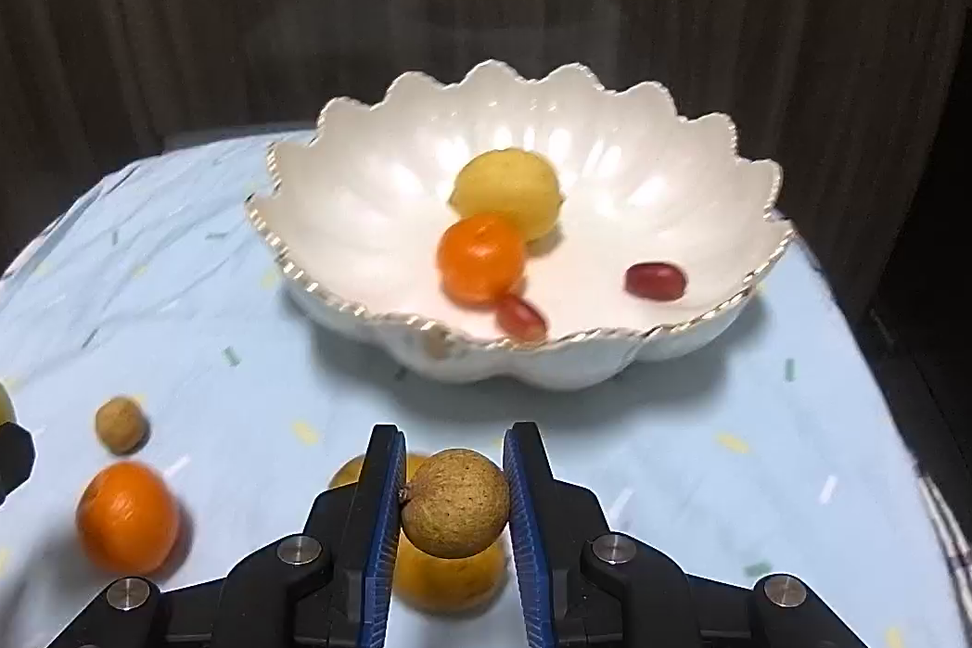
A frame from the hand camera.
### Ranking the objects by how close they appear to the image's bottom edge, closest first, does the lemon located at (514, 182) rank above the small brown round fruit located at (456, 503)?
no

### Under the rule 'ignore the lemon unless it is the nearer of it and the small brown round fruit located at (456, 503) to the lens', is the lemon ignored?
yes

